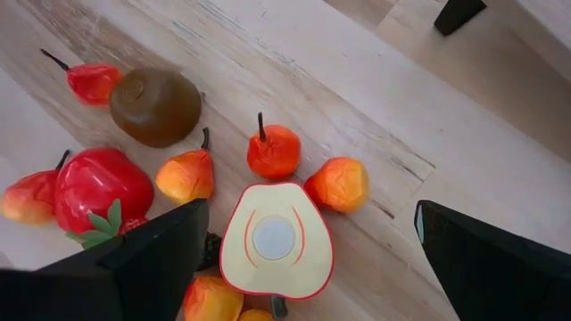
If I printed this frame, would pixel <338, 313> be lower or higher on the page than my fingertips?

lower

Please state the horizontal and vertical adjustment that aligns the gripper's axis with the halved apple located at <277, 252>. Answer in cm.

left by 1.5 cm, down by 3.4 cm

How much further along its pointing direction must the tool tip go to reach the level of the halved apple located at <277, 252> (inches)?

around 0.8 in

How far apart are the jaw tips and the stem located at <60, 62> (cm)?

around 21.9 cm

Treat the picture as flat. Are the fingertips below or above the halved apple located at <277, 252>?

above

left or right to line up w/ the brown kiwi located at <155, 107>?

left

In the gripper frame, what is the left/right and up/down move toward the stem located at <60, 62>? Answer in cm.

left by 17.4 cm, up by 5.0 cm

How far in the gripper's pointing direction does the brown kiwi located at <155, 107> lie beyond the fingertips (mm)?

around 67 mm

